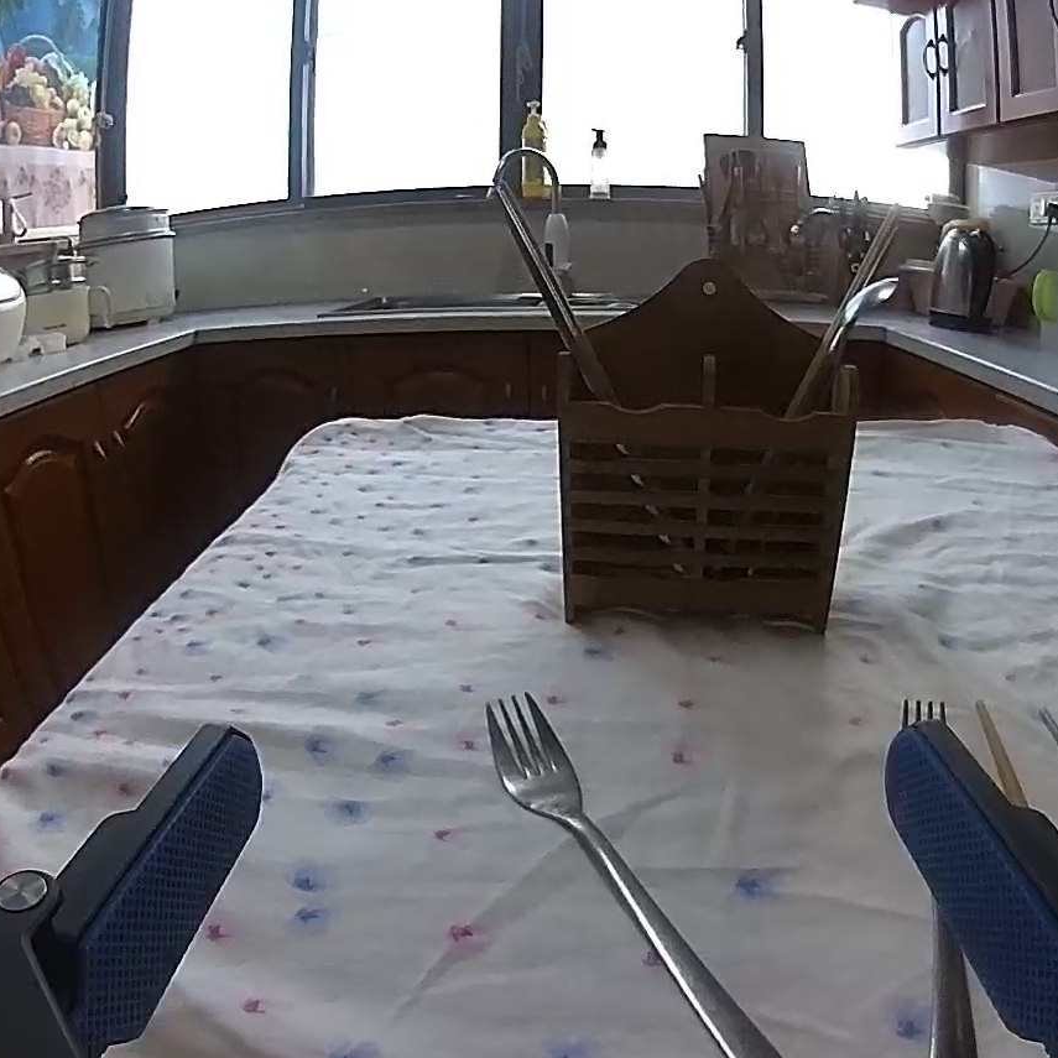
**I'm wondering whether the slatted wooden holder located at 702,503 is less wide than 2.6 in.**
No

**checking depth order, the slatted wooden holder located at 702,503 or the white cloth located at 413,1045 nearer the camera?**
The white cloth

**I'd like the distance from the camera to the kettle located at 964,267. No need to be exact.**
139 cm

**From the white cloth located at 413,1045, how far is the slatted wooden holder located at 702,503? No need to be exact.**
27 cm

